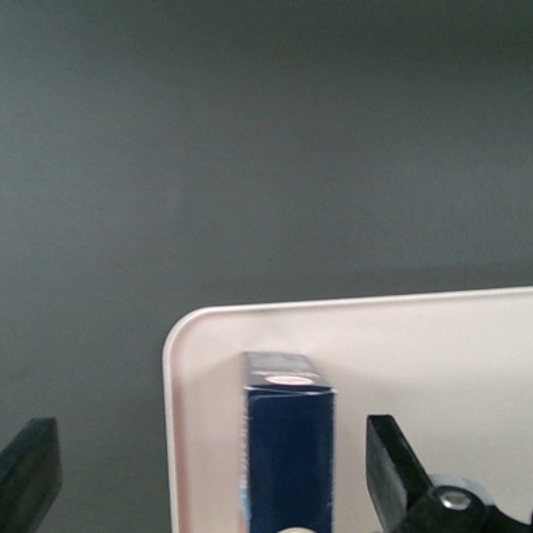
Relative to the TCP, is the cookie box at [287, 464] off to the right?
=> Yes.
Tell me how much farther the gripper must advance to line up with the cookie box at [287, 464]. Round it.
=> 6 centimetres.
